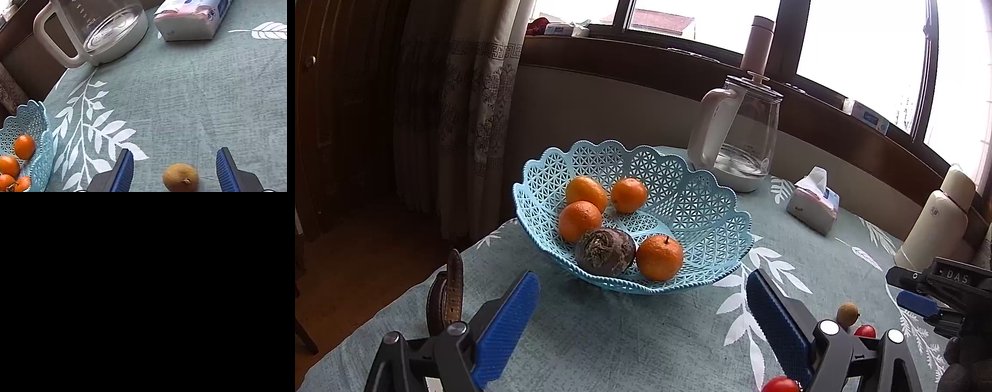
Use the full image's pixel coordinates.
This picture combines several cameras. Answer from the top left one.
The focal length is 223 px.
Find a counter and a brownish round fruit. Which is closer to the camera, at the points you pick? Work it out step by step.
Counter: pixel (249, 89), depth ≈ 21.7 cm
Brownish round fruit: pixel (180, 178), depth ≈ 16.7 cm
Compare the depths: 16.7 < 21.7
Answer: brownish round fruit
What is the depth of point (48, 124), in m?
0.258
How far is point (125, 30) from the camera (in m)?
0.391
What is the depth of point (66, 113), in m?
0.348
